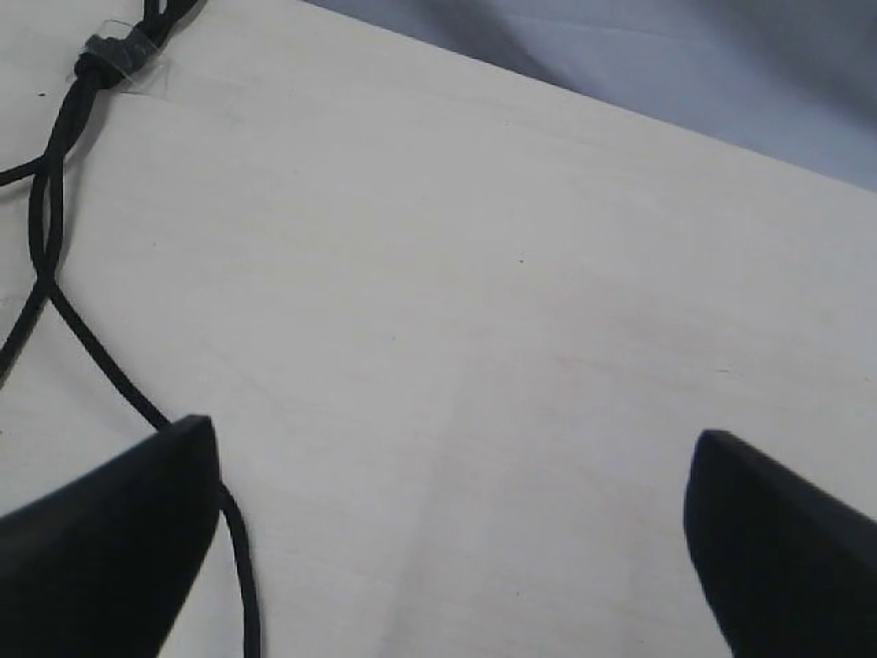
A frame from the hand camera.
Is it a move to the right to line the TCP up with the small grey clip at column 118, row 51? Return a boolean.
False
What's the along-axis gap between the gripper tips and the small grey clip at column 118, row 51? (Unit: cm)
32.8
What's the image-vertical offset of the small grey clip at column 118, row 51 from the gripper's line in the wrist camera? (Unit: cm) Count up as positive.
7.3
